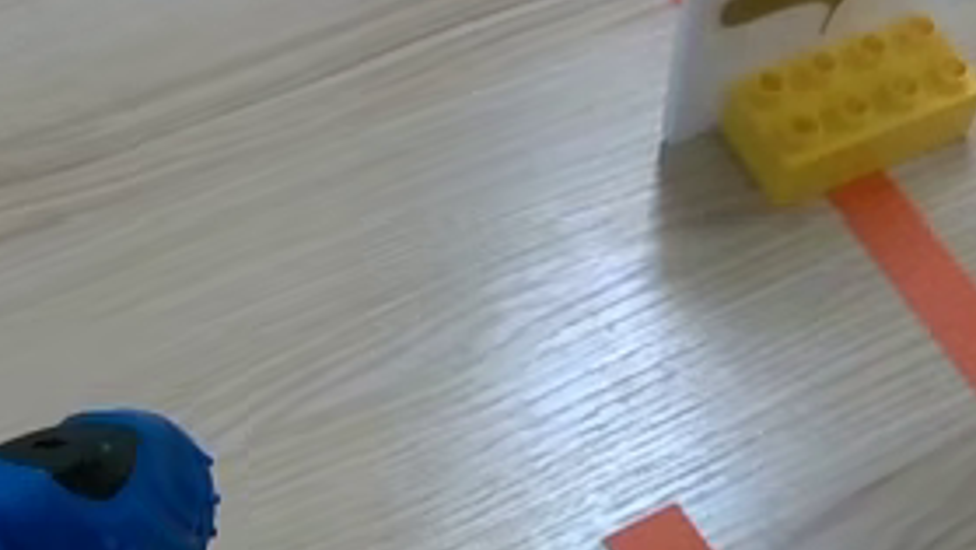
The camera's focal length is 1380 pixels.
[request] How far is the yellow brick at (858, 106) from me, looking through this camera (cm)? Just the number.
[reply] 36.1
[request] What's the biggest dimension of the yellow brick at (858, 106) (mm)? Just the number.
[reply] 68
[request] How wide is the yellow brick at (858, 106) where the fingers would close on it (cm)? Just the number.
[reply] 3.5
